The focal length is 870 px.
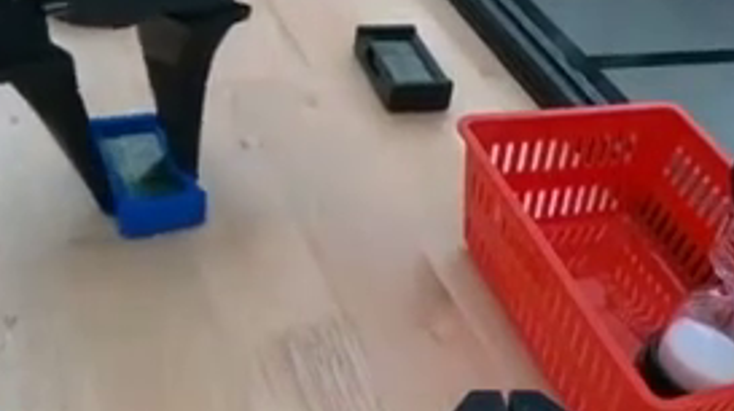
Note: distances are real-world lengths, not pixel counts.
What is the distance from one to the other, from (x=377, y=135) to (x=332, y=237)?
0.08 metres

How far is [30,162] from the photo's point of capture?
1.262 ft

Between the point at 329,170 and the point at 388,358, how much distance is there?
0.12m

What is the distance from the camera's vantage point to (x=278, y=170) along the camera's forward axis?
0.41m

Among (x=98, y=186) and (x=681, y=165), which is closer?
(x=98, y=186)

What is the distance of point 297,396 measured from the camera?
0.31 meters

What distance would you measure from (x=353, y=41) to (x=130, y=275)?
0.22 meters

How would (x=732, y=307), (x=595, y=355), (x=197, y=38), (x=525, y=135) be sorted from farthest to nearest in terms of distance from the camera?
(x=525, y=135) → (x=197, y=38) → (x=732, y=307) → (x=595, y=355)

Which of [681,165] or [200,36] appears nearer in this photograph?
[200,36]

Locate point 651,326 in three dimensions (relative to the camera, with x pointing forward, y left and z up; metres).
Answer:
(0.357, -0.120, -0.051)

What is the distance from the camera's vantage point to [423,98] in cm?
45.5

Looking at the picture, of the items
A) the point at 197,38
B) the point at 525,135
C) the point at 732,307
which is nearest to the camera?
the point at 732,307

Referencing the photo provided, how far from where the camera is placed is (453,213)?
400mm

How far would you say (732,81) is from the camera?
2.39 meters

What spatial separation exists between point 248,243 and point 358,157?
8.3 cm

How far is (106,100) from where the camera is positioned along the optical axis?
0.43m

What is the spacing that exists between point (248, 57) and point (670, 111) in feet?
0.72

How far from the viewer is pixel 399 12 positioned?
1.781 ft

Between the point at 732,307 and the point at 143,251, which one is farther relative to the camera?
the point at 143,251

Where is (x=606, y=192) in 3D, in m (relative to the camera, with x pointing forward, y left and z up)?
(0.400, -0.112, 0.006)

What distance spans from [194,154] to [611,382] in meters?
0.20

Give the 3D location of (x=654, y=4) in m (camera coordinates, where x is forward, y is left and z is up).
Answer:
(2.704, -0.898, 0.624)

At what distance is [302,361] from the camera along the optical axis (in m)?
0.32
